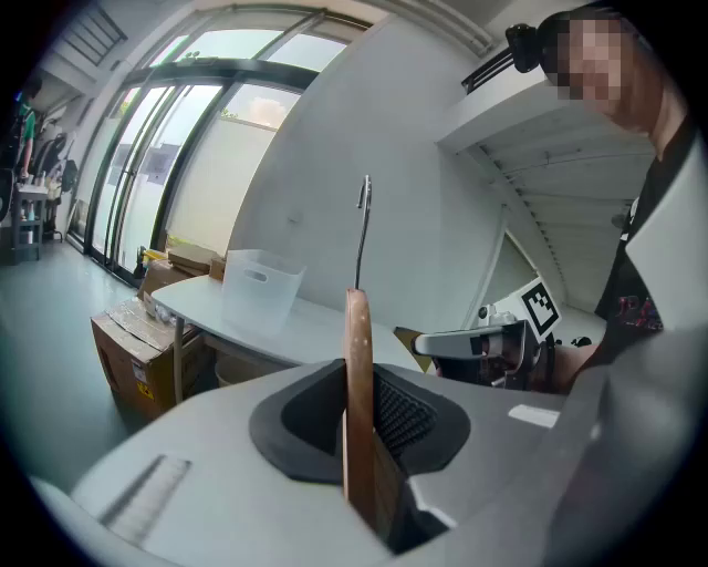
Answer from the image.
The surface at (446, 216) from the surface at (471, 173), distance, in m? Roughly is fine.
0.6 m
Where along the depth axis is the surface at (351, 172), counting from the camera, in m? Roughly is fine.
1.1 m
i need the depth for the surface at (464, 257)
I need it in m. Roughly is fine.
1.5 m
How far off is the surface at (217, 257) from whoever took this picture, in m? Roughly is fine.
0.8 m
